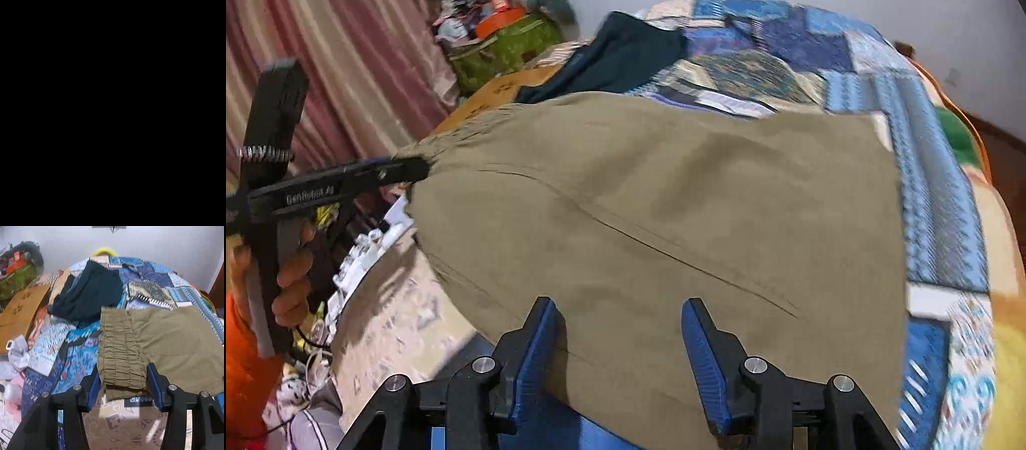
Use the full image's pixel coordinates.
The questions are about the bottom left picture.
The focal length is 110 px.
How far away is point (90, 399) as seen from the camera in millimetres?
73

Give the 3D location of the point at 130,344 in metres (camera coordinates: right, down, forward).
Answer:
(0.025, 0.009, 0.148)

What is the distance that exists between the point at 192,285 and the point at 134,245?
1.058 m

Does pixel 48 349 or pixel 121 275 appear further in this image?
pixel 121 275

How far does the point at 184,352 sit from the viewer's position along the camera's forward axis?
146mm

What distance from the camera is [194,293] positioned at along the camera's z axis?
1.495 ft

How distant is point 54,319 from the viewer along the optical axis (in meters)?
0.359

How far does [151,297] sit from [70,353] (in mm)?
324

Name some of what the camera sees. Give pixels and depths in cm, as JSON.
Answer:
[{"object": "olive-khaki cotton pants", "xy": [170, 344], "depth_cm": 15.3}]

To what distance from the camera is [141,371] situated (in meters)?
0.119

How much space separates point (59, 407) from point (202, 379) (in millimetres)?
182

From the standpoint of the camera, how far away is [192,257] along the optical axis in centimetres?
108.1

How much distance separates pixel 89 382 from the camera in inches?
3.41

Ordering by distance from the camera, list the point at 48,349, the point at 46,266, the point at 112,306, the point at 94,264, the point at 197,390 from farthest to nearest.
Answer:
the point at 46,266, the point at 94,264, the point at 112,306, the point at 48,349, the point at 197,390

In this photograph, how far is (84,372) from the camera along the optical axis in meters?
0.186

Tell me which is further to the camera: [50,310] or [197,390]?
[50,310]

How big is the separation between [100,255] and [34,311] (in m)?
1.183

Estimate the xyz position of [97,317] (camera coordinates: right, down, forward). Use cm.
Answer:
(-5.0, -6.9, 36.7)
